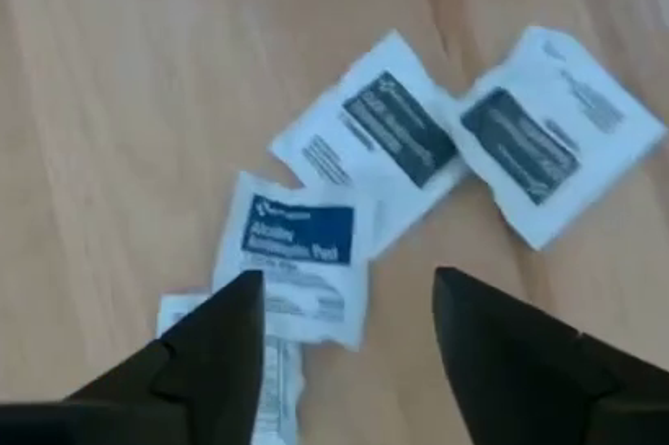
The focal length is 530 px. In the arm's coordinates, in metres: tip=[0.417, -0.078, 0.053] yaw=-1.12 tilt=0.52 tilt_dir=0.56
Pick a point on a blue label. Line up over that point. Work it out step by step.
Blue label: at (294, 232)
Where the gripper would land: (342, 285)
Gap right in the image ≈ -0.014 m
Gap up in the image ≈ 0.017 m
Image right, in the arm's axes = (cos(yaw), sin(yaw)) = (cos(-1.12), sin(-1.12)) = (0.436, -0.900)
Image up, in the arm's axes = (-sin(yaw), cos(yaw)) = (0.900, 0.436)
Move = gap right × image right + gap up × image up = -0.014 × (0.436, -0.900) + 0.017 × (0.900, 0.436) = (0.009, 0.020) m
New position = tip + move = (0.417, -0.078) + (0.009, 0.020) = (0.426, -0.058) m
Length of the move = √(0.009² + 0.020²) = 0.022 m
Lined up before moving (within 0.02 m)? 0.022 ≥ 0.02, so no
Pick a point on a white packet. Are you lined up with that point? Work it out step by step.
White packet: at (369, 142)
Where the gripper would land: (342, 285)
Gap right in the image ≈ 0.009 m
Gap up in the image ≈ 0.044 m
Image right, in the arm's axes = (cos(yaw), sin(yaw)) = (cos(-1.12), sin(-1.12)) = (0.436, -0.900)
Image up, in the arm's axes = (-sin(yaw), cos(yaw)) = (0.900, 0.436)
Move = gap right × image right + gap up × image up = 0.009 × (0.436, -0.900) + 0.044 × (0.900, 0.436) = (0.044, 0.011) m
New position = tip + move = (0.417, -0.078) + (0.044, 0.011) = (0.461, -0.067) m
Length of the move = √(0.044² + 0.011²) = 0.045 m
Lined up (within 0.02 m)? 0.045 ≥ 0.02, so no
